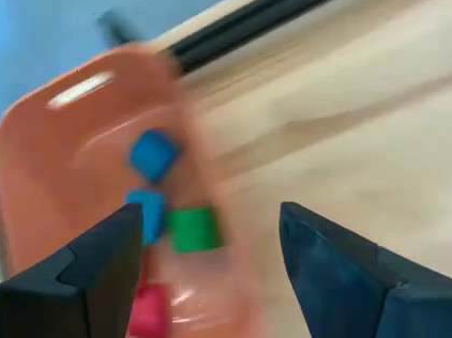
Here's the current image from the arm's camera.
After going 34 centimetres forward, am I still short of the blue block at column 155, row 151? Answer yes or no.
No
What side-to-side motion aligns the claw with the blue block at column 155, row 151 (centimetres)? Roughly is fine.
3 centimetres to the left
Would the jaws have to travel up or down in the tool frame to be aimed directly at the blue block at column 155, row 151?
Down
